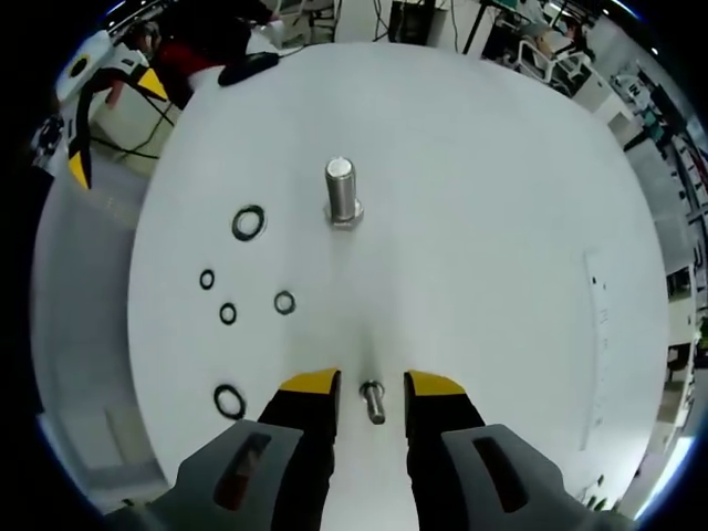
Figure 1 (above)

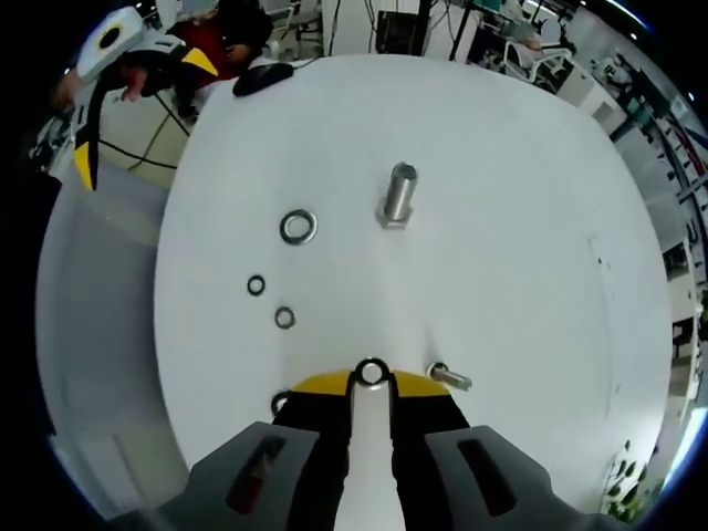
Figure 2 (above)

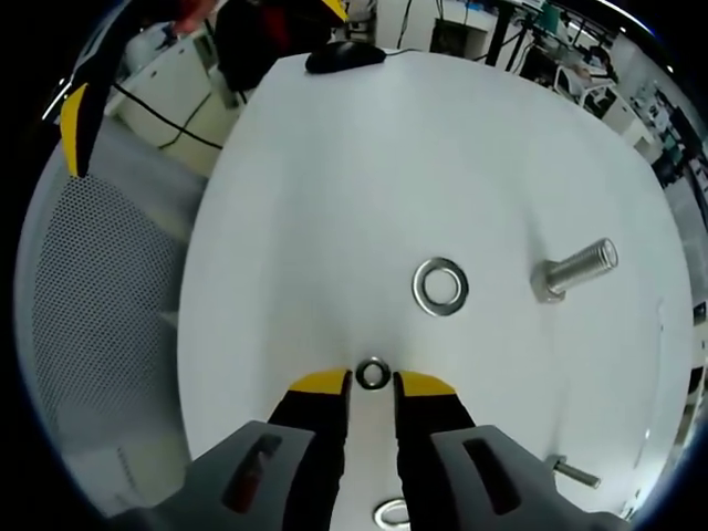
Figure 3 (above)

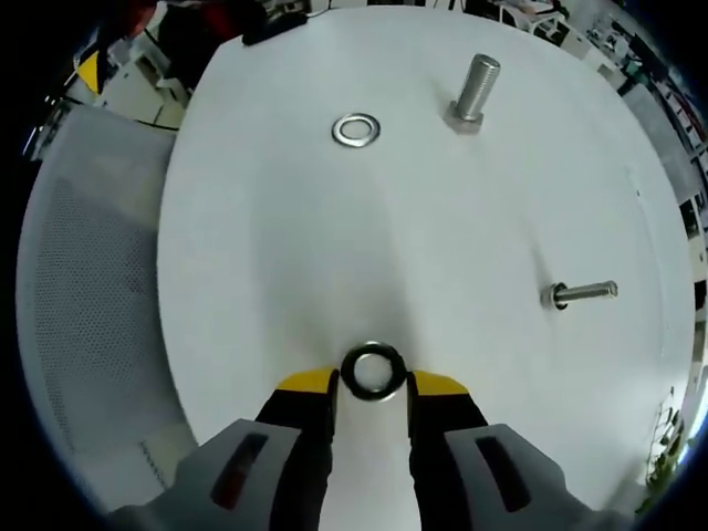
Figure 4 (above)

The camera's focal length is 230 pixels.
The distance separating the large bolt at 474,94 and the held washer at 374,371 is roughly 191mm.
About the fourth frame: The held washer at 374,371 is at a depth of 122mm.
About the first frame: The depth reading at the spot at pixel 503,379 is 169mm.
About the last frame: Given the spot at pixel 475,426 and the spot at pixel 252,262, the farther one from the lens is the spot at pixel 252,262.
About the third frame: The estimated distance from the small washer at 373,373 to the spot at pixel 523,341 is 100mm.
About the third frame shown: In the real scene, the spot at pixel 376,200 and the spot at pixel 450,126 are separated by 119mm, point to point.
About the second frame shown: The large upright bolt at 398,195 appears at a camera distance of 167mm.
